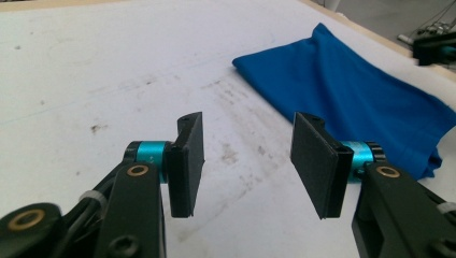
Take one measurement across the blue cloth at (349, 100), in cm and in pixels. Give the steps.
Physical span ≈ 22.1 cm
Edges: (270, 49), (440, 159)
Span in pixels = √((440 − 270)² + (159 − 49)²) = 202 px
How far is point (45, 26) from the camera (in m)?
0.290
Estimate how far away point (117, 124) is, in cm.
20.6
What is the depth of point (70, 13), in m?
0.322
